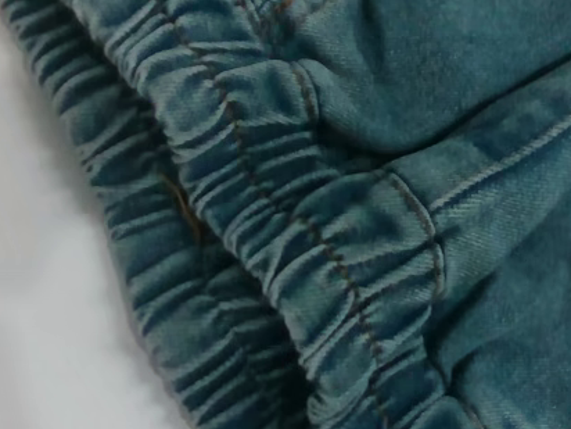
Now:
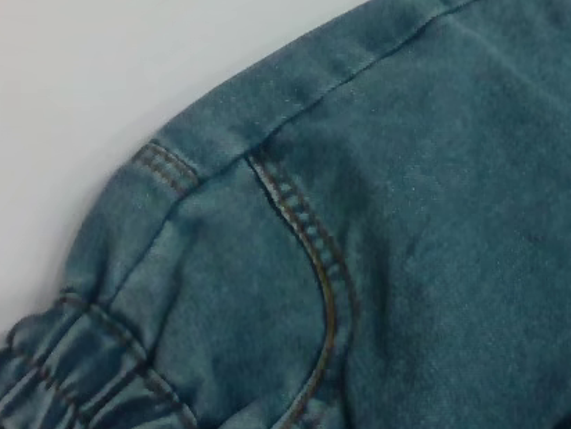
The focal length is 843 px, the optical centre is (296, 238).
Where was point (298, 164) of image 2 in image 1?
out of view
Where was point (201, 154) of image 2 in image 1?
out of view
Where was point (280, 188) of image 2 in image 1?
out of view
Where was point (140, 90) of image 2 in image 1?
out of view
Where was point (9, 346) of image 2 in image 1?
out of view
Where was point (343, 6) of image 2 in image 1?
out of view
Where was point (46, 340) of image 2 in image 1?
out of view
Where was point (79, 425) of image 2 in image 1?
out of view
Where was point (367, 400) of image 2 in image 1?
out of view
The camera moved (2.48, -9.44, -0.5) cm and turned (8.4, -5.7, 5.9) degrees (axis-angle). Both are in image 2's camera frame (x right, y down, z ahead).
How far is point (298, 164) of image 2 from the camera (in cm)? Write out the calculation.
Same point in image 1: out of view, so can't triangulate
Depth by eye: about 30.1 cm
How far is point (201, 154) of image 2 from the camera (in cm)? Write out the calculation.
Same point in image 1: out of view, so can't triangulate
Depth by eye: about 29.2 cm
